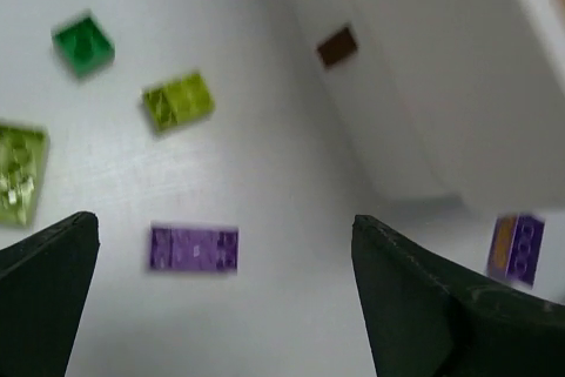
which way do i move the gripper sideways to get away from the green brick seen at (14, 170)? Right
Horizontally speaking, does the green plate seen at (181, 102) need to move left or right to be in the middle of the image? Right
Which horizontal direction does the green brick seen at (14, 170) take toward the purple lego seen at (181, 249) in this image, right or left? Right
